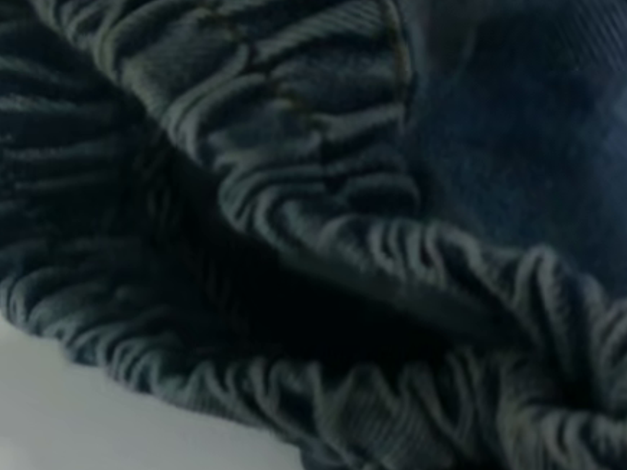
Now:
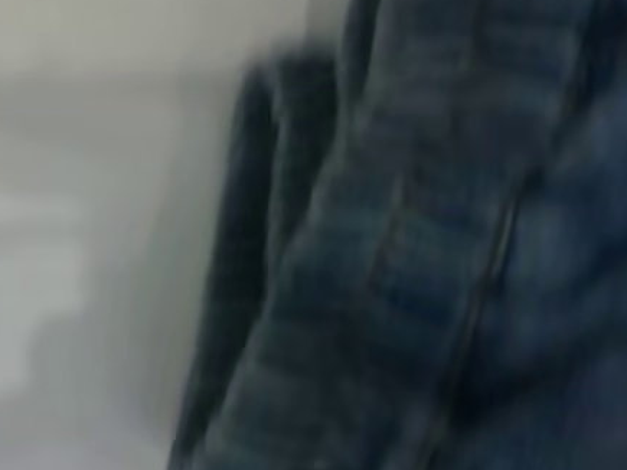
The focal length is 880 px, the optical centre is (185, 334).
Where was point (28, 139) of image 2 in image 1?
out of view
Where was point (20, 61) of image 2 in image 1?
out of view
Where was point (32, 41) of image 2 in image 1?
out of view
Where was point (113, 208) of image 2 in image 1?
out of view
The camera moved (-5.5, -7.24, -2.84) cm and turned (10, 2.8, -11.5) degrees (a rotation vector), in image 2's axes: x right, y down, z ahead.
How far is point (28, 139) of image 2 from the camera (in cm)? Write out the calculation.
In image 1: out of view, so can't triangulate
Estimated depth ≈ 28.5 cm
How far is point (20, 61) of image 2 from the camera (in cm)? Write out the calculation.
In image 1: out of view, so can't triangulate
Estimated depth ≈ 28.4 cm
